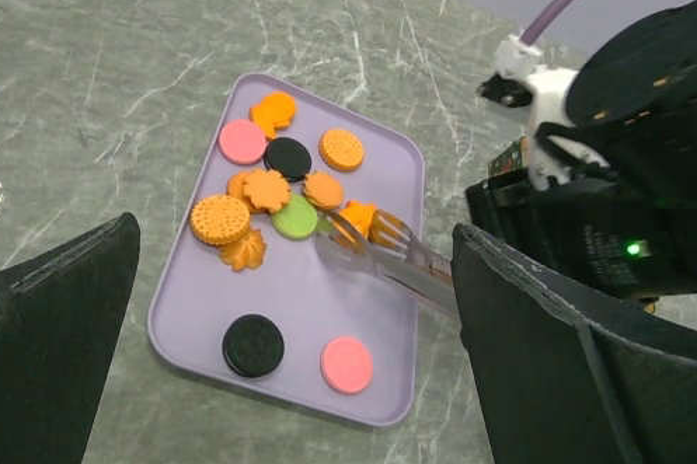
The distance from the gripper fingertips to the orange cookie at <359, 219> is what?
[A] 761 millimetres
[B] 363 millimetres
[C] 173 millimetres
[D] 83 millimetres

[B]

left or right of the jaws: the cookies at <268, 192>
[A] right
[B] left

[B]

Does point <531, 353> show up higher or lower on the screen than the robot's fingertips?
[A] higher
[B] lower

[B]

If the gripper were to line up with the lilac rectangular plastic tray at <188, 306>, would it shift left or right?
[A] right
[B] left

[B]

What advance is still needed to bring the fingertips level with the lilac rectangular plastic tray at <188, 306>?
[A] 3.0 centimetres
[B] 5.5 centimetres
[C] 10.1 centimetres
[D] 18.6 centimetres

[C]

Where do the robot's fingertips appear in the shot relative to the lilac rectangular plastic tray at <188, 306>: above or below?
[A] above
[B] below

[A]

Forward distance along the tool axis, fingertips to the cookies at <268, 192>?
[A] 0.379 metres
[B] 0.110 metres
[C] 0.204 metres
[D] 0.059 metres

[C]

